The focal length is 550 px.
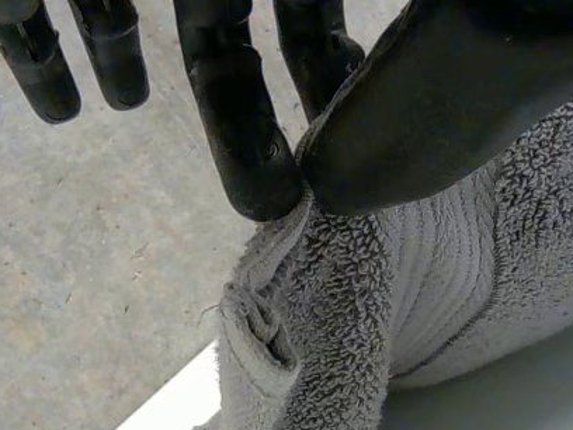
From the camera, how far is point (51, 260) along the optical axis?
0.621 metres

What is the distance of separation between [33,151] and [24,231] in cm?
9.1

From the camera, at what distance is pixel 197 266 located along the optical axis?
0.689 m

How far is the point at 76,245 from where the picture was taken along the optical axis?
0.634 m

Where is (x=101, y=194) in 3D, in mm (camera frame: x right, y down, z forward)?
(-217, -23, 652)

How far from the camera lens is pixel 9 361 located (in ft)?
1.941

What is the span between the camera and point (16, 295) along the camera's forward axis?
1.975ft

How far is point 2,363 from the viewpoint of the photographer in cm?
58.8

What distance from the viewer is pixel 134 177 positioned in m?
0.670

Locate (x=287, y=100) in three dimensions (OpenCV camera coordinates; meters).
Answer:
(0.001, -0.155, 0.766)

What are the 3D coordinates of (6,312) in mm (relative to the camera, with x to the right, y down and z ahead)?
(-307, 107, 596)

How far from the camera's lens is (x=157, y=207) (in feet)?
2.223

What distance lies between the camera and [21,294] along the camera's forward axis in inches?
23.80
